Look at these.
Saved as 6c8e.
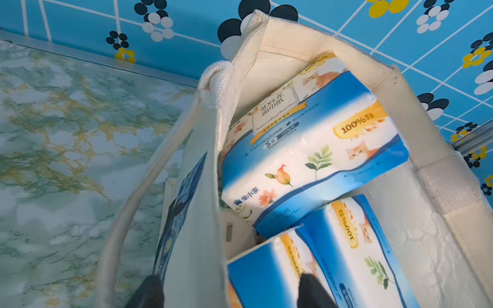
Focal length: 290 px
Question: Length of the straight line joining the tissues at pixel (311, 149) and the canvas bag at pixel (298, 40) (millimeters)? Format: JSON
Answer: {"estimate_mm": 88}

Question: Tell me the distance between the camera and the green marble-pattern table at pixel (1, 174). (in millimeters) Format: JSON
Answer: {"estimate_mm": 329}

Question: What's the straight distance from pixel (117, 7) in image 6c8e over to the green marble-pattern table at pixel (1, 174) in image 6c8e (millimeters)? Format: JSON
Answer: {"estimate_mm": 289}

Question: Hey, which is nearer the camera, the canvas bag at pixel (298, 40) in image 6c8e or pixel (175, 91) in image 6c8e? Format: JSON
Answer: {"estimate": "canvas bag at pixel (298, 40) in image 6c8e"}

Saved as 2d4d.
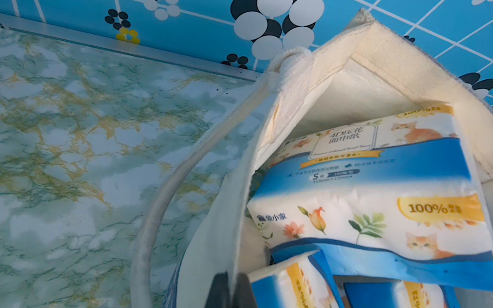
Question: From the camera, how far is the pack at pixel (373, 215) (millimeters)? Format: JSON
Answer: {"estimate_mm": 170}

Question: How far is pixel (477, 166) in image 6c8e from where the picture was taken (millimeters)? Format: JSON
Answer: {"estimate_mm": 897}

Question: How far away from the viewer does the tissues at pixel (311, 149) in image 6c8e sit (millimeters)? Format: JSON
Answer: {"estimate_mm": 212}

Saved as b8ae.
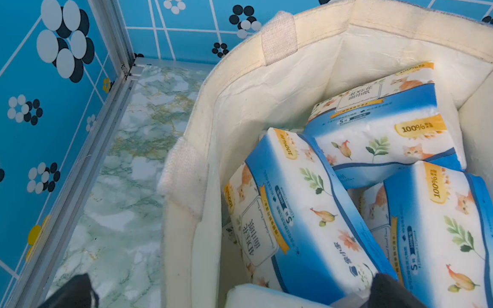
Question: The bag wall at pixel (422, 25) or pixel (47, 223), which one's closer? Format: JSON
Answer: {"estimate": "bag wall at pixel (422, 25)"}

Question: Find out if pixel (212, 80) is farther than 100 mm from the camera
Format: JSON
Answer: {"estimate": true}

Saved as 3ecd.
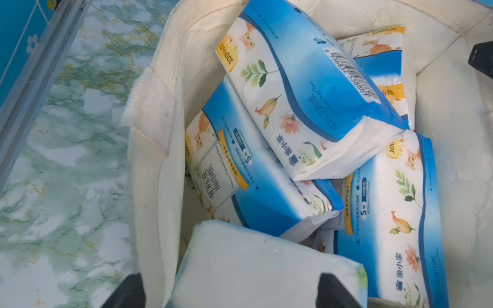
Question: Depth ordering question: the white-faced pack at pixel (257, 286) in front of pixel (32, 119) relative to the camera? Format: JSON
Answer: {"estimate": true}

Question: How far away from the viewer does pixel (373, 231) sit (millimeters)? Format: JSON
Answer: {"estimate_mm": 236}

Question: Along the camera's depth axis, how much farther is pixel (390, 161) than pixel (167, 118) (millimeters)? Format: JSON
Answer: {"estimate_mm": 83}

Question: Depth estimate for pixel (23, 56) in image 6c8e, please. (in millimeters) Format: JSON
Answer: {"estimate_mm": 408}

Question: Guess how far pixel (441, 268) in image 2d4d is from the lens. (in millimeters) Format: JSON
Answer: {"estimate_mm": 169}

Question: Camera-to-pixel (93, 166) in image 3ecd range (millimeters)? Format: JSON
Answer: {"estimate_mm": 387}

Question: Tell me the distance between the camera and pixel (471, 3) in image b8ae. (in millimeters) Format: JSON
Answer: {"estimate_mm": 508}

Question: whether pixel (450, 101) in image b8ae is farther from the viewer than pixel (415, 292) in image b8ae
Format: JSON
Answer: {"estimate": true}

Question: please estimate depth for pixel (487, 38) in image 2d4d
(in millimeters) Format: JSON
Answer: {"estimate_mm": 542}

